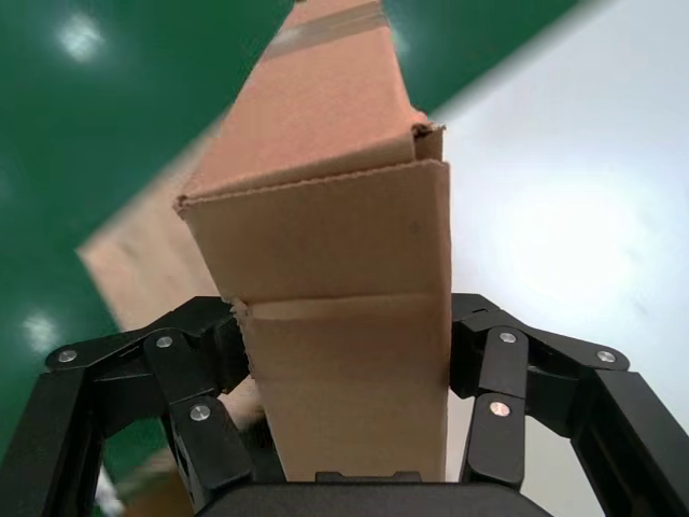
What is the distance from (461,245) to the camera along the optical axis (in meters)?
0.48

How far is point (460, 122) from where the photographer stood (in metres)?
0.47

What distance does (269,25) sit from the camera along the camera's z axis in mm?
501

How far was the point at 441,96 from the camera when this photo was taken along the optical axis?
473 mm

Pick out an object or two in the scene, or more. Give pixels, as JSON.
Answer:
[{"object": "box", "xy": [333, 269]}]

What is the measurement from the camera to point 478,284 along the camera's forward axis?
474 millimetres
